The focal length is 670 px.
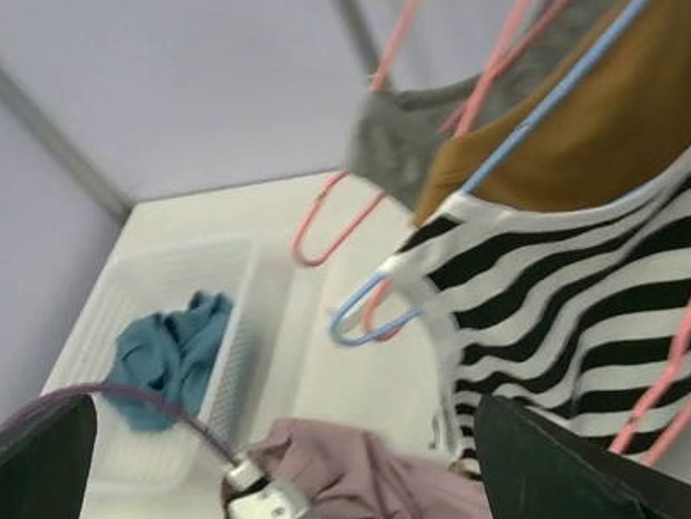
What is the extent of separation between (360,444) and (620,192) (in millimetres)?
355

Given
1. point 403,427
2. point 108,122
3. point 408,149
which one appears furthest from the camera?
point 108,122

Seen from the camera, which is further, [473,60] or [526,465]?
[473,60]

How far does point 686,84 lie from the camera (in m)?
0.457

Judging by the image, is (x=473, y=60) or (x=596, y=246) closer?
(x=596, y=246)

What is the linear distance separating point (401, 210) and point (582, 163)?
0.493m

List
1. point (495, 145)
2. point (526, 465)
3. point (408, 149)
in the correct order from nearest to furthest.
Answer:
point (526, 465), point (495, 145), point (408, 149)

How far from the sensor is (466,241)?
335 mm

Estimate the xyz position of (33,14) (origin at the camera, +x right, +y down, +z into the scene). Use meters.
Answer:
(-0.425, -0.333, 0.901)

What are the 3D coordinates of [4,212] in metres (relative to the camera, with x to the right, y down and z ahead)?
(-0.529, -0.073, 1.003)

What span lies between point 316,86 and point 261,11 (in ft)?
0.400

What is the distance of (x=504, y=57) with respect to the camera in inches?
19.26

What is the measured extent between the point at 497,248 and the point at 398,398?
0.412m

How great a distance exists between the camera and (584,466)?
9.7 cm

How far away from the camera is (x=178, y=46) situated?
896 mm

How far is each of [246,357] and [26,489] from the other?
0.702 metres

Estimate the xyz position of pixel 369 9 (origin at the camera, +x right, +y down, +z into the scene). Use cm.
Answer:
(2.6, -28.5, 79.5)

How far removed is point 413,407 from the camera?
27.93 inches

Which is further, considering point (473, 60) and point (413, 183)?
point (473, 60)

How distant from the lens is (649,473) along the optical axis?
3.71 inches

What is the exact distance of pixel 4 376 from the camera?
3.196 ft

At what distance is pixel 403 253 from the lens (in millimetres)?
333

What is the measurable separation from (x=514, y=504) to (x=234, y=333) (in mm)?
643
